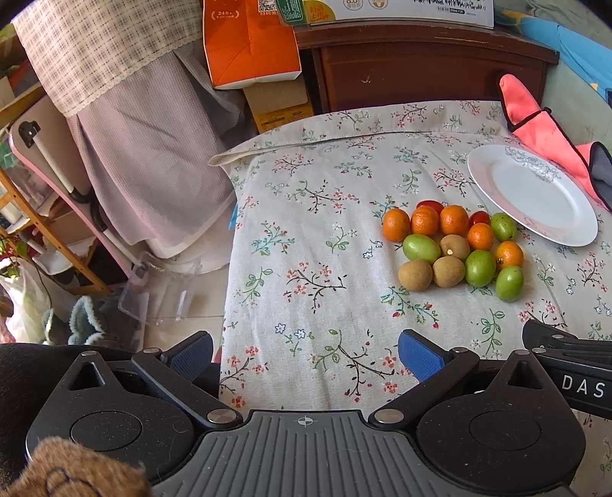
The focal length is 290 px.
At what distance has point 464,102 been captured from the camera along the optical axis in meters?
0.37

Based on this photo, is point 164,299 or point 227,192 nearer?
point 227,192

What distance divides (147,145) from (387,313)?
50.4 centimetres

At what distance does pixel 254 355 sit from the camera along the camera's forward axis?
0.23 metres

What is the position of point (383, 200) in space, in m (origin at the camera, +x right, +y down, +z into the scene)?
(0.087, -0.072, 0.312)

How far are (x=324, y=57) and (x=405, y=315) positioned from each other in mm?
382

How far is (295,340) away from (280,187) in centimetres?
20.5

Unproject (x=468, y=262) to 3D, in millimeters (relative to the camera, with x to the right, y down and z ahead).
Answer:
(140, -1, 220)

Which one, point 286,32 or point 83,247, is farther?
point 83,247

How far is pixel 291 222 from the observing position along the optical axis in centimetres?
31.5

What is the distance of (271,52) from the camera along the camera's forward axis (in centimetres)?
40.3

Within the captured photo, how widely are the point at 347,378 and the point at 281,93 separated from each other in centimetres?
52.7

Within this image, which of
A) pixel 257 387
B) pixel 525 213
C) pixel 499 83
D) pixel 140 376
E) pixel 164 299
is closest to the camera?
pixel 140 376

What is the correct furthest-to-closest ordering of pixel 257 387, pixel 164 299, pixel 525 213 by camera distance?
1. pixel 164 299
2. pixel 525 213
3. pixel 257 387

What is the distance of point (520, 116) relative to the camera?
1.138 feet

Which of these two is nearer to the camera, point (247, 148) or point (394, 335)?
point (394, 335)

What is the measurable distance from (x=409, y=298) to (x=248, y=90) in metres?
0.50

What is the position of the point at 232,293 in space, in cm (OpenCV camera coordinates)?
(-7.4, 2.9, 27.6)

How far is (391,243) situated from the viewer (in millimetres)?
273

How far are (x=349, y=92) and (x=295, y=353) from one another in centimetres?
39.6

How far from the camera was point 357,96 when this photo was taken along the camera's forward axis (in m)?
0.40

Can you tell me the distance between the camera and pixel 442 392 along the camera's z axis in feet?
0.22

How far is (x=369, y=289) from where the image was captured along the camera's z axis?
9.73 inches
